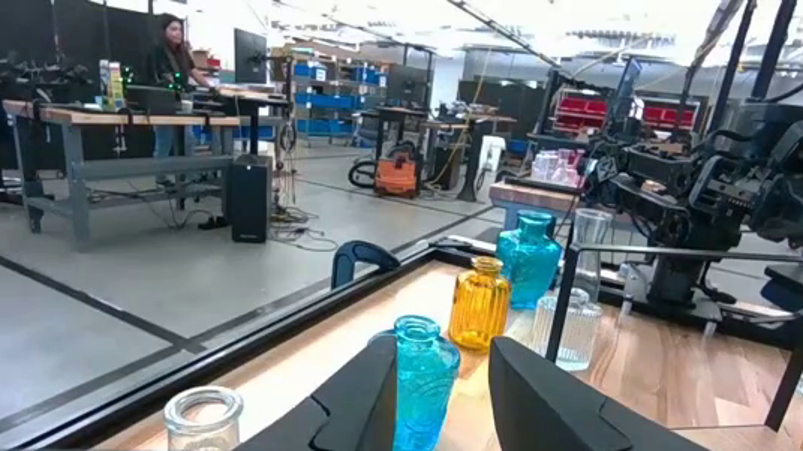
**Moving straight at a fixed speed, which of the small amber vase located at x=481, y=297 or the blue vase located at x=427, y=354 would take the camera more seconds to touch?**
the small amber vase

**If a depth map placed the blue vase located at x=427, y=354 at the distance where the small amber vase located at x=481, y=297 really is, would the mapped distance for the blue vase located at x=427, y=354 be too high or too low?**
too high

